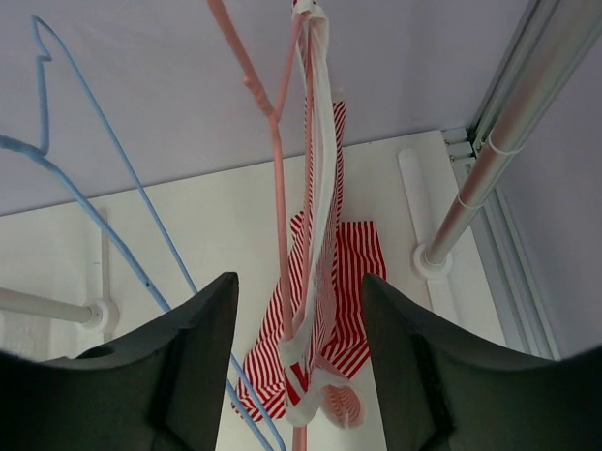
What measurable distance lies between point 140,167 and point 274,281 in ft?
0.949

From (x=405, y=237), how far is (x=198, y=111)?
0.350 meters

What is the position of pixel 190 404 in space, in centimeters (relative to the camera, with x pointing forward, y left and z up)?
(8.6, 2.5, -4.1)

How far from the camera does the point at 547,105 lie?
19.9 cm

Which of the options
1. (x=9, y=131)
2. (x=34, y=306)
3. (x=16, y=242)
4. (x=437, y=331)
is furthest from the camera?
(x=16, y=242)

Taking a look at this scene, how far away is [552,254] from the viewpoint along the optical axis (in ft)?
1.636

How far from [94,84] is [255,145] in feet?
0.791

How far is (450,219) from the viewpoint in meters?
0.369

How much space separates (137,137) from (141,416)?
0.553 m

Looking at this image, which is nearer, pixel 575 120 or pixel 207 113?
pixel 575 120

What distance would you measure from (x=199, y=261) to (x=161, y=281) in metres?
0.070

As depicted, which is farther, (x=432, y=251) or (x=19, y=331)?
(x=19, y=331)

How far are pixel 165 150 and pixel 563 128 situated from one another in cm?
53.4

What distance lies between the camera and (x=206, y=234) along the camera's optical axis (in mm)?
630

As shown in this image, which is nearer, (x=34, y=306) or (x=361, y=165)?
(x=34, y=306)

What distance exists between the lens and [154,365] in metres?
0.066

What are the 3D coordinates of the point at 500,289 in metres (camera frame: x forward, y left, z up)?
(0.545, -0.291, -0.094)

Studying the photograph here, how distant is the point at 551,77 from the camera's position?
18.5cm

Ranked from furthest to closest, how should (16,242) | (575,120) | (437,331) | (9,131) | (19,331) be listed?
(16,242) → (19,331) → (9,131) → (575,120) → (437,331)

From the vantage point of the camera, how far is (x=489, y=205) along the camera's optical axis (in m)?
0.595

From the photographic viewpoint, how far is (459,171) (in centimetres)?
62.0

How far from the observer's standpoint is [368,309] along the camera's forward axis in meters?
0.133

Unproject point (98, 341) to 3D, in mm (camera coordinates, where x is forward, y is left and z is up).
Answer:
(575, 311, -177)
